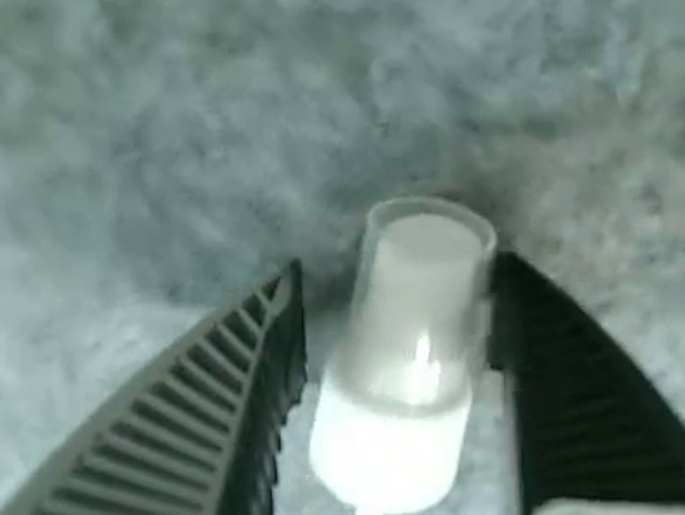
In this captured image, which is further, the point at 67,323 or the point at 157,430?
the point at 67,323

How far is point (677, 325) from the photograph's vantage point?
0.147 metres

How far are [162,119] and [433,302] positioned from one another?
51 mm

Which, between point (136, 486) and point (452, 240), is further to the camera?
point (452, 240)

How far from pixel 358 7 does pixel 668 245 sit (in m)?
0.070

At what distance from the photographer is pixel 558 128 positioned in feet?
0.416

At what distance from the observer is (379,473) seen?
0.131 metres

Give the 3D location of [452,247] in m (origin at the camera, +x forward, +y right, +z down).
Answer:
(0.123, 0.017, -0.002)

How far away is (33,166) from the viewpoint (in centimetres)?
12.7

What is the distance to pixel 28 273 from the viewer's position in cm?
13.6

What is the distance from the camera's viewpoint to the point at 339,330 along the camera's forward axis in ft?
0.475

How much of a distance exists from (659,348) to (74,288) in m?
0.108

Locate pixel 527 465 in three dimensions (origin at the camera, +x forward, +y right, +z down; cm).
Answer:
(8.9, 2.1, 2.3)

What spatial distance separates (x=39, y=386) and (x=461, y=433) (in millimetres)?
76

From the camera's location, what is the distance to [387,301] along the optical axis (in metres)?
0.124

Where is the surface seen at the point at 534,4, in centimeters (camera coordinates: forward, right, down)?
(11.6, 2.9, -3.9)

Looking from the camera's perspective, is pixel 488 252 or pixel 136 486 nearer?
pixel 136 486

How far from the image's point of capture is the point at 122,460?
0.094m

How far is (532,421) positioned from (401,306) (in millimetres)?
33

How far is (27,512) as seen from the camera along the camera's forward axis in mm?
87

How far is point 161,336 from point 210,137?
3.9 cm
